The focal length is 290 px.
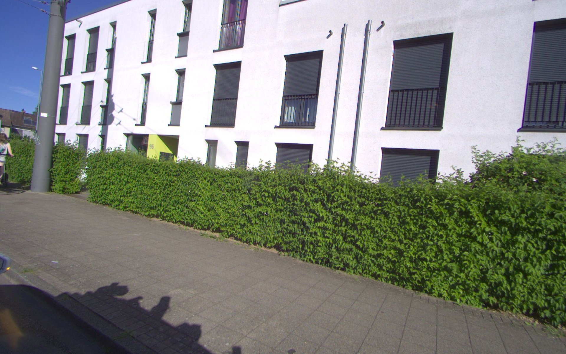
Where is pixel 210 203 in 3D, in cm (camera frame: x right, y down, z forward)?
(-162, 38, 637)

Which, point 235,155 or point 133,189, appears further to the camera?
point 235,155

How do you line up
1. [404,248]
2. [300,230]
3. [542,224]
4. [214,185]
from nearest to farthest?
[542,224], [404,248], [300,230], [214,185]

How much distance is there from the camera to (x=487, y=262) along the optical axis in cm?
375

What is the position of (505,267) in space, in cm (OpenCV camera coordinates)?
(281, 101, 371)

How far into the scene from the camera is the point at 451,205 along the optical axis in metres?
3.98

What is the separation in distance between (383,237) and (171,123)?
423 inches

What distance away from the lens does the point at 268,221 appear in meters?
5.60

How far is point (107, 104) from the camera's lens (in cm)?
1546

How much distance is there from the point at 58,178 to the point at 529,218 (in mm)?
12609

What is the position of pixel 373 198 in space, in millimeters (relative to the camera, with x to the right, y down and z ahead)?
(1393, 208, 4557)

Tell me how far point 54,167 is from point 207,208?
7325 mm

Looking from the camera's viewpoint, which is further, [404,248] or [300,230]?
[300,230]

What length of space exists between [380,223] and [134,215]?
667 cm

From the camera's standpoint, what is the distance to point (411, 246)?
4.27 m

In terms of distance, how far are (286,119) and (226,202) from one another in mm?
4866

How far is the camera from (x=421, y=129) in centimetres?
748

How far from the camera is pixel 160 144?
43.1 feet

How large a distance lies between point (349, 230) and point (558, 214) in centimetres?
255

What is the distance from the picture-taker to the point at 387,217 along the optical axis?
14.6 feet

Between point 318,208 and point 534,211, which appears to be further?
point 318,208

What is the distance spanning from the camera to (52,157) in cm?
1005

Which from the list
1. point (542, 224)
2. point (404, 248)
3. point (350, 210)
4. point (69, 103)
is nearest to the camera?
point (542, 224)
